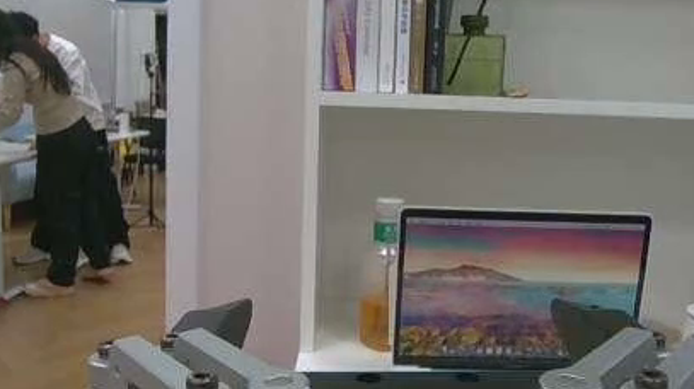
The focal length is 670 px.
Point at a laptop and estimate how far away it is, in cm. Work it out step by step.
Location: (520, 290)
Edge pixels: (395, 287), (641, 294)
Size in pixels = √((641 − 395)² + (294 − 287)²) = 246 px
Real size ≈ 29.8 cm
Depth = focal length × real size ÷ size in pixels = 670 × 29.8 ÷ 246 = 81.2 cm
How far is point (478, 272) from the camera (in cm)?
79.8
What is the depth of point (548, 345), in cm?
82.0
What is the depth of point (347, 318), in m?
1.041
